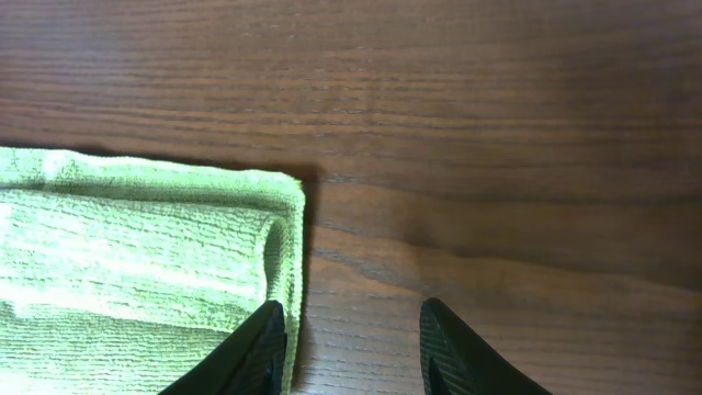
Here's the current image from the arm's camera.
> Would the gripper still be short of the fabric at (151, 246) after advancing 9 cm in the direction it points? Answer yes or no.
No.
> Do we move right or left to line up with the fabric?
I'm going with left.
